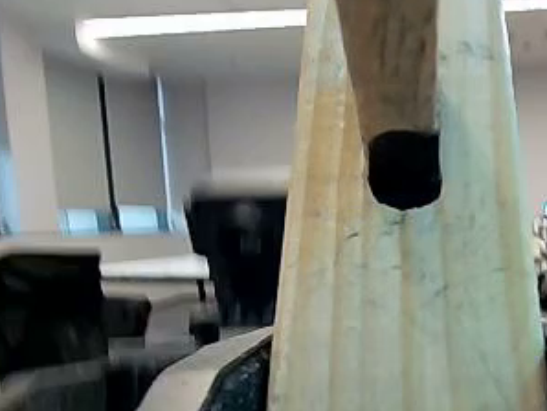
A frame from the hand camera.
Input: Are the camera and the spot at pixel 259,408 separated by more than 3.7 inches?
Output: no
Input: How far does the spot at pixel 309,144 lie from the point of view of this shot? Roughly is fine.
Output: I'd say 4 inches.
Input: What's the distance from my viewpoint to the spot at pixel 498,65? Roughly is fine.
Output: Depth: 4 inches.
Input: What depth would a depth sensor at the camera report for the spot at pixel 331,288? Roughly is fine.
Output: Roughly 3 inches from the viewpoint.
Input: Estimate the distance from the camera to the spot at pixel 287,377. Roughly is fine.
Output: The spot at pixel 287,377 sits about 3 inches away.
Input: How much distance separates the camera from the spot at pixel 514,197? Roughly is fine.
Output: I'd estimate 3 inches.
